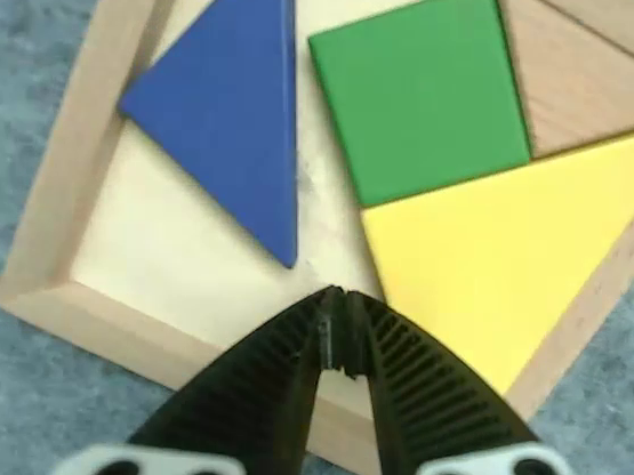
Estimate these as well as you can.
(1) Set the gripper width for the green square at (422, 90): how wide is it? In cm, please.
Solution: 3.6
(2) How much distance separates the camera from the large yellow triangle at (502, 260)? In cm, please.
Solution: 10.7
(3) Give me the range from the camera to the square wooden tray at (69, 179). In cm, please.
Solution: 10.8
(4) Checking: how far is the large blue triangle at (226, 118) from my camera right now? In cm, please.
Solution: 10.3
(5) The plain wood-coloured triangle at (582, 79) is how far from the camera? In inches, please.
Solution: 3.9
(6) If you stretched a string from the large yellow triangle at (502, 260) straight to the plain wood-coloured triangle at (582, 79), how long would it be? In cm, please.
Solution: 3.9
